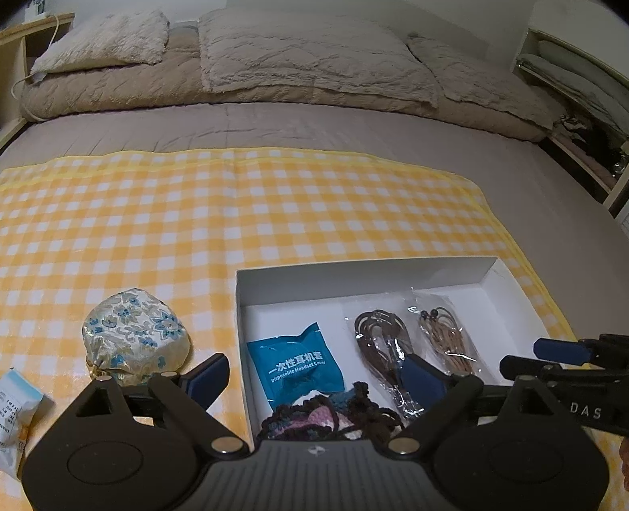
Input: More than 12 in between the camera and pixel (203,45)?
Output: Yes
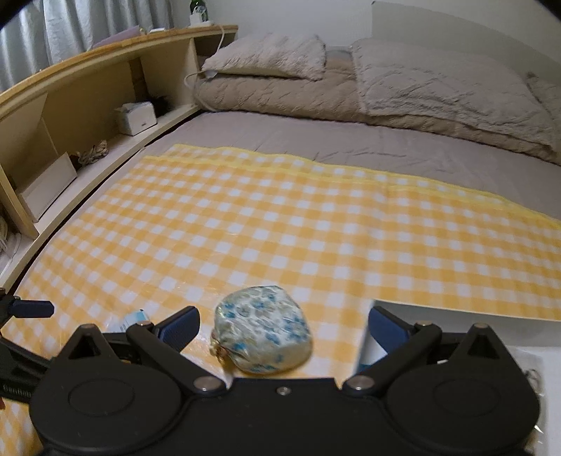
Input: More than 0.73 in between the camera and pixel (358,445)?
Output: Yes
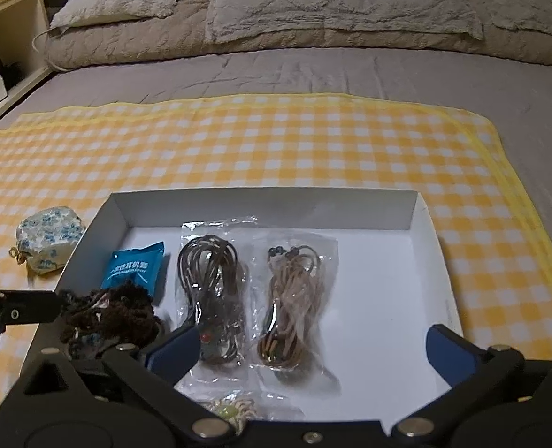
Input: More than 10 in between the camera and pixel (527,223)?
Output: Yes
